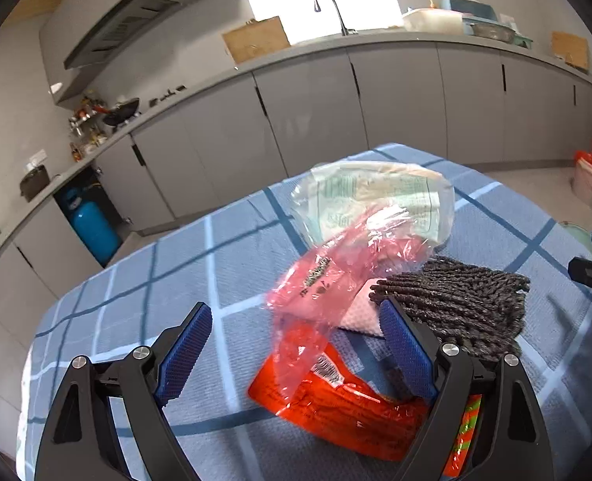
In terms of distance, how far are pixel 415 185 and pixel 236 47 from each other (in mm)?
1444

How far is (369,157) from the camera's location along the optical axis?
387 millimetres

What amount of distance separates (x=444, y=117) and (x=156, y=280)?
49.29 inches

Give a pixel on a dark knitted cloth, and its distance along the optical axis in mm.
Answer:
[465, 302], 110 mm

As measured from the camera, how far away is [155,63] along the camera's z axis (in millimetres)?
1208

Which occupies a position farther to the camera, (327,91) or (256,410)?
(327,91)

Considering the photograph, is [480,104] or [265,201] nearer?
[265,201]

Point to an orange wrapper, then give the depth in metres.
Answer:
[335, 412], 0.120 metres

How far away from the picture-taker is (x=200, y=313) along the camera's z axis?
0.10m

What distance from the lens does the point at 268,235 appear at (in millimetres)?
287

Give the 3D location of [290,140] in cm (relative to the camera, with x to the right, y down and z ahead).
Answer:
(-2.6, -47.1, 107.1)

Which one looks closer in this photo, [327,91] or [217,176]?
[327,91]

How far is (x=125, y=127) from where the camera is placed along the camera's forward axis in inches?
40.31

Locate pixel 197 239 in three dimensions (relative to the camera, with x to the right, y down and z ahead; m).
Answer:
(-0.144, -0.002, 0.333)

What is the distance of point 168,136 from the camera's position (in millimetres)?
1078

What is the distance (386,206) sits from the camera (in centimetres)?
21.1

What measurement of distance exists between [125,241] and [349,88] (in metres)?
1.76

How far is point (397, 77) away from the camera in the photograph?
80.8 cm

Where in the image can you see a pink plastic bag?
(327, 279)

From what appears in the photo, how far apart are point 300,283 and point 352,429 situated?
0.12 meters
